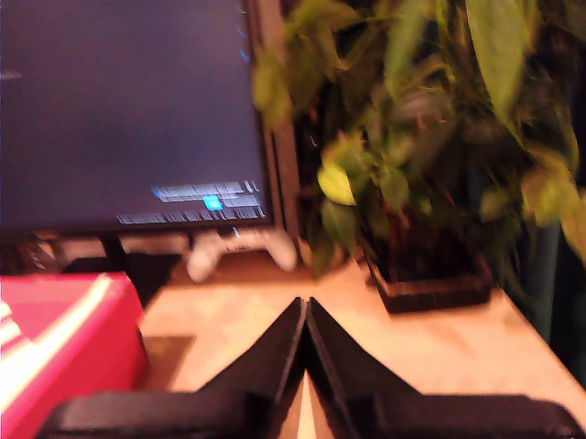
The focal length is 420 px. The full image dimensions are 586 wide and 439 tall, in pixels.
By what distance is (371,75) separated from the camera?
484mm

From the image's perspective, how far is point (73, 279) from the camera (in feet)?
1.332

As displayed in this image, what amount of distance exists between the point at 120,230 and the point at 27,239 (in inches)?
4.88

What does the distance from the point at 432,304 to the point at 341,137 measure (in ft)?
0.695

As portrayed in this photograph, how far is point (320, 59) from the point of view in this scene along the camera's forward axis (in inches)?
18.86

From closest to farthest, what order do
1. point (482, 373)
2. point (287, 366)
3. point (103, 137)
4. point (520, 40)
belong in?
point (287, 366) → point (520, 40) → point (482, 373) → point (103, 137)

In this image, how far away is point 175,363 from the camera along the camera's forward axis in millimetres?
446

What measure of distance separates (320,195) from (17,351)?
0.326m

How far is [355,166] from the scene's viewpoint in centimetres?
42.4

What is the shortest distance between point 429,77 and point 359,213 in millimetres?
155

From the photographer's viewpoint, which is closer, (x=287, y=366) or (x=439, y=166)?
(x=287, y=366)

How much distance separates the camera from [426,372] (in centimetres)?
39.9

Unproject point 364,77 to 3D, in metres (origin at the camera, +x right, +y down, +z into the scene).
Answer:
(0.078, -0.167, 0.488)

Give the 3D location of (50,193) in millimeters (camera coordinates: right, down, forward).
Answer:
(-286, -30, 485)

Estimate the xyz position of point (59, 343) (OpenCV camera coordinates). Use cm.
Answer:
(-18.6, 9.7, 32.6)

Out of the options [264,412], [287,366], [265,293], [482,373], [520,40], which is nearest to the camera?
[264,412]

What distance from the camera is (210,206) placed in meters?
0.467

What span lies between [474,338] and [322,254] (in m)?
0.206

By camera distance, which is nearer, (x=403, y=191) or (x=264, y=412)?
(x=264, y=412)

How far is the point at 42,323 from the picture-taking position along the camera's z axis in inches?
13.87

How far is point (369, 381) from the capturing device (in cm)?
8.1
